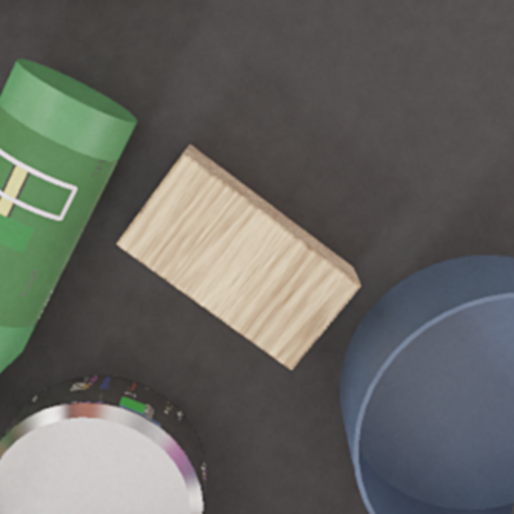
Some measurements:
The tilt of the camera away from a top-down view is 14°.
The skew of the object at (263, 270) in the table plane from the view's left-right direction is 37°.
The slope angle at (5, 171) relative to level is 17°.
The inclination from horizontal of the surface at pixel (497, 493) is 0°.
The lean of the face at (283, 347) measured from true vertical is 90°.
